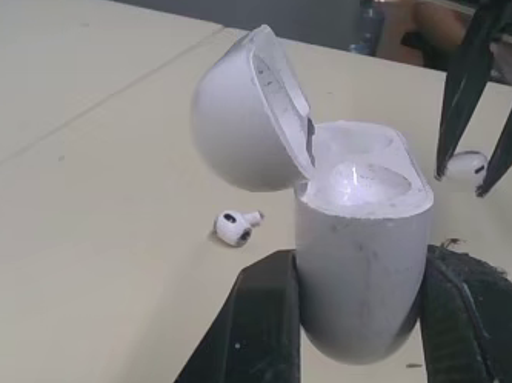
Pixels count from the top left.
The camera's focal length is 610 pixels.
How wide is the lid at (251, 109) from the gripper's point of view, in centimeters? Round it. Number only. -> 2
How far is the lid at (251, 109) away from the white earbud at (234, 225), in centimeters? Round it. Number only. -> 20
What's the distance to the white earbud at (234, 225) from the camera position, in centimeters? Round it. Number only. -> 28
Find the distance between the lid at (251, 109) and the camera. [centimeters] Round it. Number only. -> 8
